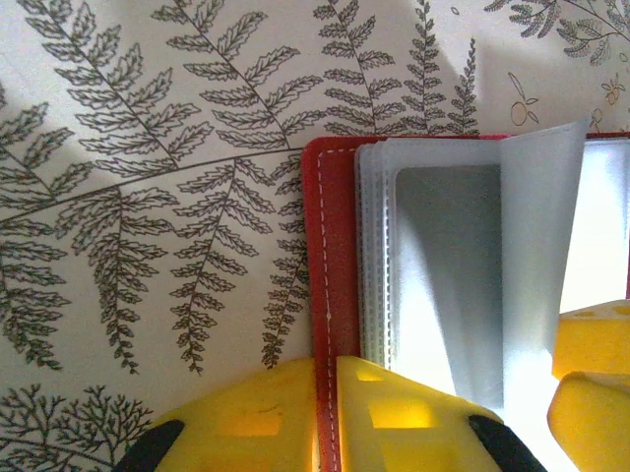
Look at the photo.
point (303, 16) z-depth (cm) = 8.6
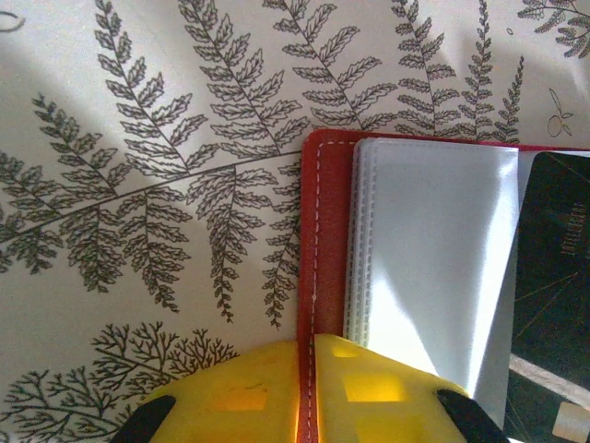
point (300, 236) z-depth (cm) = 8.9
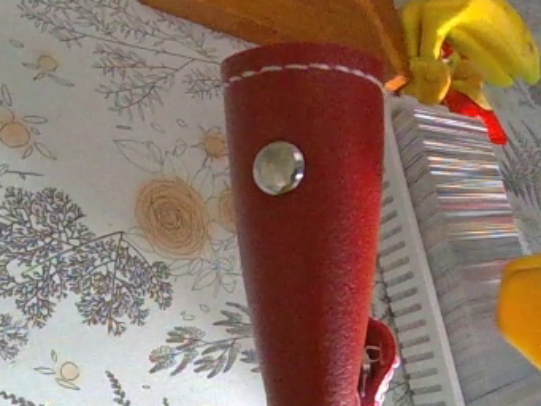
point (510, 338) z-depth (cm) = 13.2
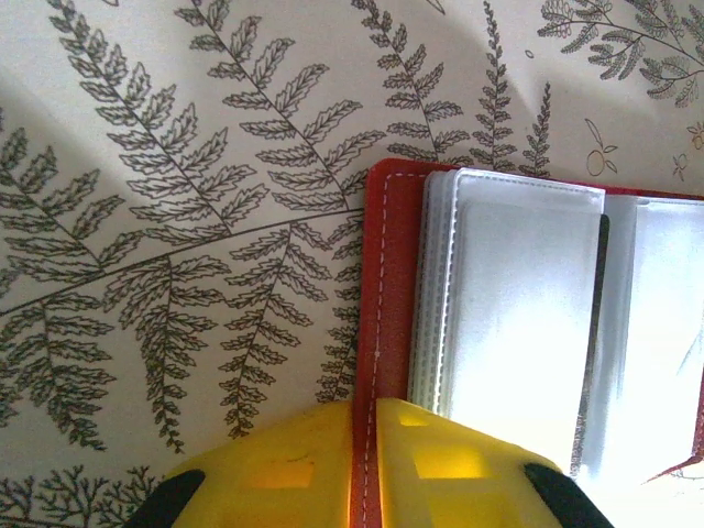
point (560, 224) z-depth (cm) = 10.3
